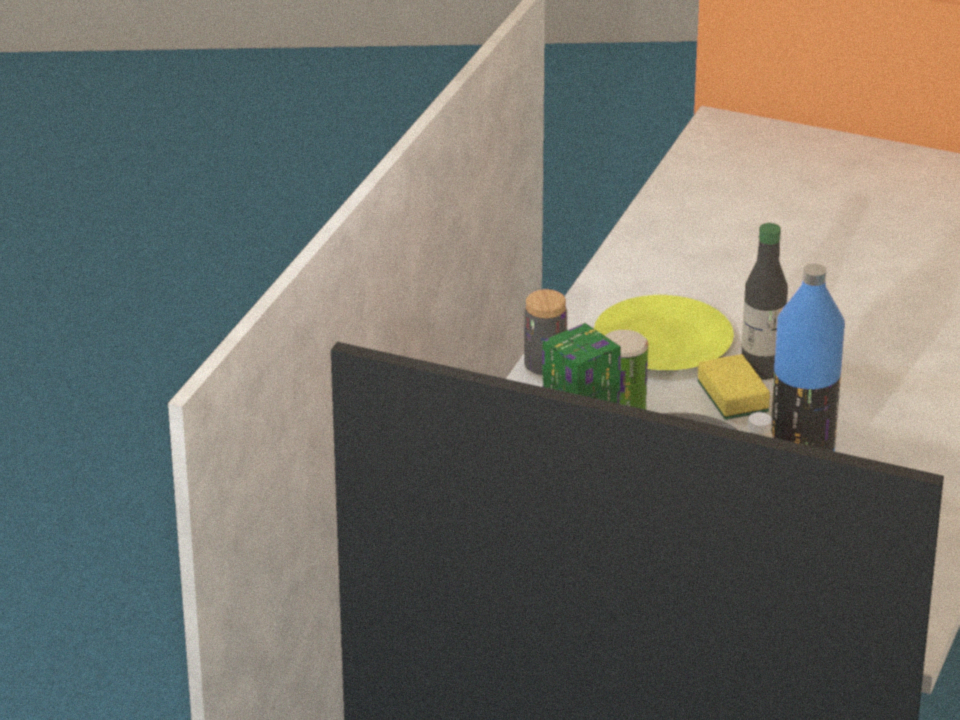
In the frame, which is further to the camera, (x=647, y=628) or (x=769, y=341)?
(x=769, y=341)

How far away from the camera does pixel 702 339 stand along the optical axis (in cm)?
417.9

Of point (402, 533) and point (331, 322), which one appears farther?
point (331, 322)

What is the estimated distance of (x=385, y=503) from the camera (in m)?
3.57

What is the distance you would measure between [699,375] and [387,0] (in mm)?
2957

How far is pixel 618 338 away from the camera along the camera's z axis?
3964 mm

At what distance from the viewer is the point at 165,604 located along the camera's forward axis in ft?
16.81

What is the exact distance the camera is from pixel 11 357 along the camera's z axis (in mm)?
5791

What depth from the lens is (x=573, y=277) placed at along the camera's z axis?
237.81 inches

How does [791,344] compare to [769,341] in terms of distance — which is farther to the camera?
[769,341]

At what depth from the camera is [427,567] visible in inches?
141.64

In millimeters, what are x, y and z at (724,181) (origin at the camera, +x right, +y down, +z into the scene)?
(385, -281, 4570)

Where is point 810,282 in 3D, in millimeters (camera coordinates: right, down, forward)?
(426, -100, 3746)

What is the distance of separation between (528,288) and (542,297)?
0.98 metres

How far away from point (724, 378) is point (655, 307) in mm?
239

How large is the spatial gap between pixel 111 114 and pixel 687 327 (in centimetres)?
273.7

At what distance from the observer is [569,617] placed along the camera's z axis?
3.55 metres

